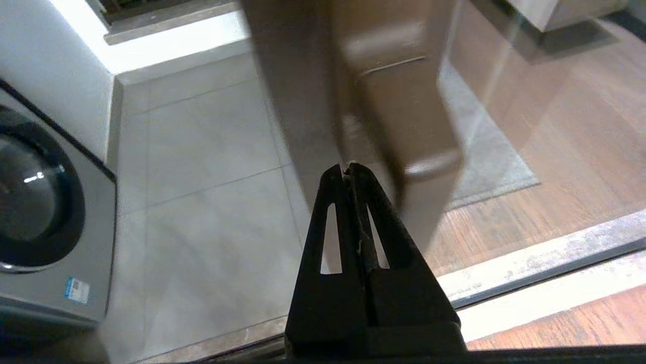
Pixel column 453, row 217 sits 111 cm from the camera.
